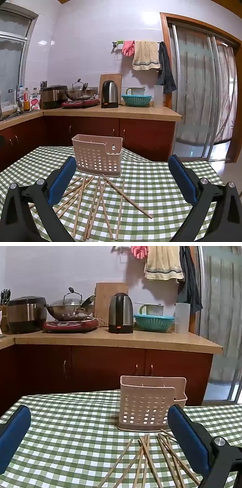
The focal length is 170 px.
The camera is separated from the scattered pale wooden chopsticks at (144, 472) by 0.309 m.
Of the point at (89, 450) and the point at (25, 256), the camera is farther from the point at (25, 256).
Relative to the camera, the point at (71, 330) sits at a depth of 0.884 m.
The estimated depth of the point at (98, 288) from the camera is 1.193 m.
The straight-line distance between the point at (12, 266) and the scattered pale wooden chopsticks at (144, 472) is 1.839 m.
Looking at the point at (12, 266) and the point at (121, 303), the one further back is the point at (12, 266).
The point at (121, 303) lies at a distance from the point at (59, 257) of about 0.842 m.
